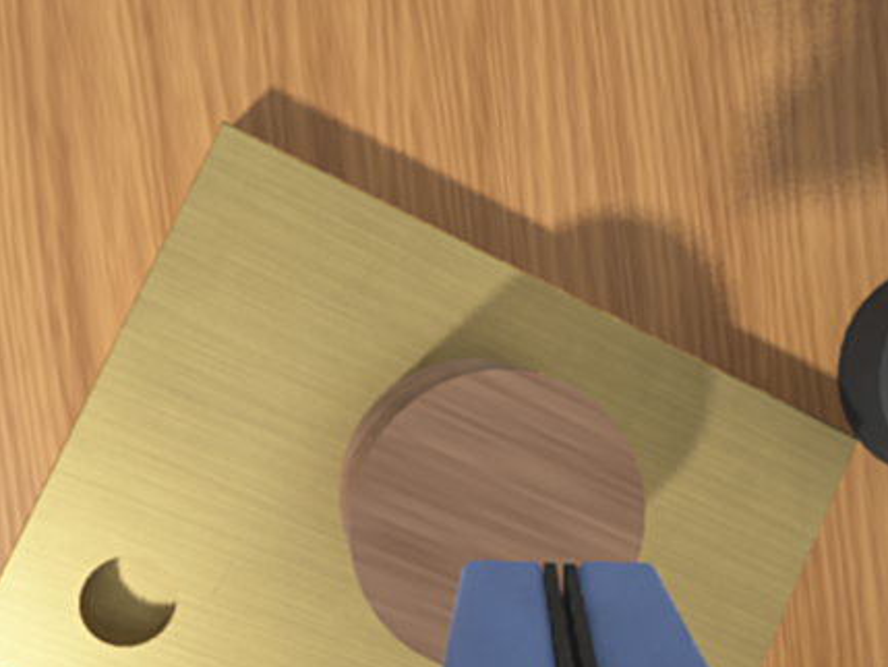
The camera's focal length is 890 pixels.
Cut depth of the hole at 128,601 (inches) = 0.3 inches
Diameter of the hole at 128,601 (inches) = 0.7 inches
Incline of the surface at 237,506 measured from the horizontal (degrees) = 0 degrees
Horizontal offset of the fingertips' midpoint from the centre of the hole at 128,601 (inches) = 2.4 inches
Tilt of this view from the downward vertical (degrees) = 11 degrees
